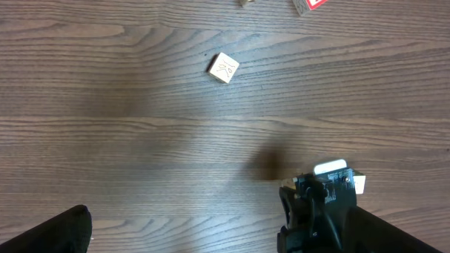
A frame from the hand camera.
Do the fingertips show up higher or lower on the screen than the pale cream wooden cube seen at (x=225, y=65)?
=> lower
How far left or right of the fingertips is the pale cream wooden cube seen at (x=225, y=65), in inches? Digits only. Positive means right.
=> +0.6
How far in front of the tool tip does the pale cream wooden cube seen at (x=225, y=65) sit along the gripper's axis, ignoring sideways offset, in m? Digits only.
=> 0.251
